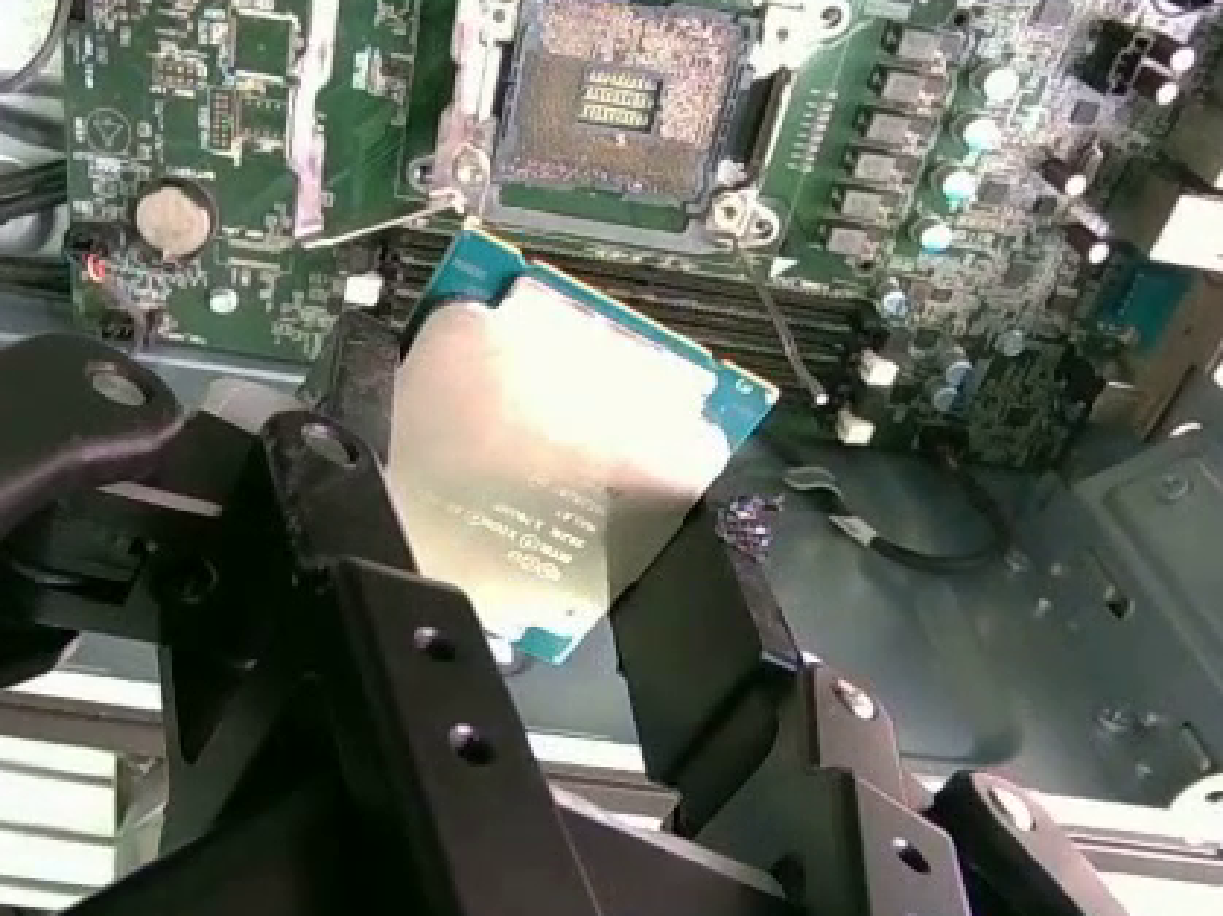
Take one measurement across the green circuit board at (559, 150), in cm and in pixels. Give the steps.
Real size ~ 28.8 cm
Edges: (71, 150), (1160, 150)
Size in the image = 1160 - 71 = 1089 px
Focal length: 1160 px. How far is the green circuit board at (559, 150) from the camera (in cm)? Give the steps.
Distance from the camera = focal length * real size / size in the image = 1160 * 28.8 / 1089 = 30.7 cm
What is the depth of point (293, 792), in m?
0.079
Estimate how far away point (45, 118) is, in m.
0.320
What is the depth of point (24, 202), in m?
0.329
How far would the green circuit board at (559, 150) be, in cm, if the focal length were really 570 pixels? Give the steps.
Distance from the camera = focal length * real size / size in the image = 570 * 28.8 / 1089 = 15.1 cm
